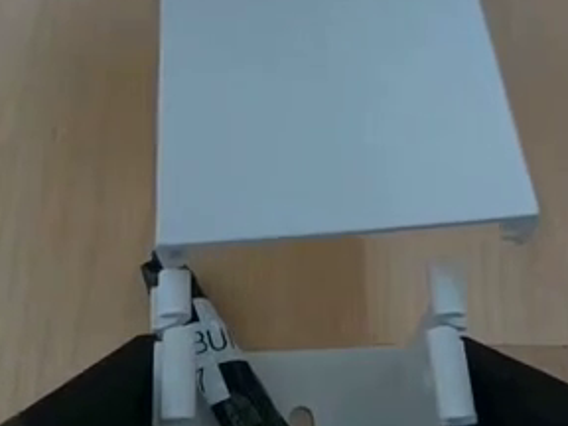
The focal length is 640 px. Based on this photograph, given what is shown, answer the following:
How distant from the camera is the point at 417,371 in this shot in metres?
0.12

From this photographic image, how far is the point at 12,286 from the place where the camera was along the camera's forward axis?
0.455ft

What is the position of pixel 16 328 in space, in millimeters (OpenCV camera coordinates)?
(-58, 25, 134)

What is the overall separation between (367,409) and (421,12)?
71 millimetres

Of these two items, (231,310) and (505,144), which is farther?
(231,310)

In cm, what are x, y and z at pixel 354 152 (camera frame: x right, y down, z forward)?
(1.0, -0.9, 9.6)

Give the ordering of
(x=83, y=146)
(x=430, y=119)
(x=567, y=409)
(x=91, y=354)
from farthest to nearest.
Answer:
(x=83, y=146) > (x=91, y=354) > (x=430, y=119) > (x=567, y=409)

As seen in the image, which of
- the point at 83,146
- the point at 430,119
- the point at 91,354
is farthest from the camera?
the point at 83,146

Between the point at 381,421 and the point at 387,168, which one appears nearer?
the point at 387,168

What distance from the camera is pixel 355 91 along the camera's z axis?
0.334ft

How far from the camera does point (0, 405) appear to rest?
12.6cm

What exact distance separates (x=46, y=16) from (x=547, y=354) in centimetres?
15.3

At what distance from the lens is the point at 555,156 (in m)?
0.15

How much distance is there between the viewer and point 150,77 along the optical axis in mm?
166

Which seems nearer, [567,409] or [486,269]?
[567,409]

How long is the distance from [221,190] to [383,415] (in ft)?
0.18

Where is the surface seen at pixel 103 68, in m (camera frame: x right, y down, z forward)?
(-0.048, -0.038, 0.168)

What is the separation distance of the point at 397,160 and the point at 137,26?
0.350 feet

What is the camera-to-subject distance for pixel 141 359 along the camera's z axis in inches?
3.66

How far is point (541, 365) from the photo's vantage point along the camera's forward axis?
0.13 m

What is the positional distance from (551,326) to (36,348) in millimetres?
109

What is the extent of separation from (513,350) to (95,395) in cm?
9.0

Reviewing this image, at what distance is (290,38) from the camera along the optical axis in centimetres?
10.8
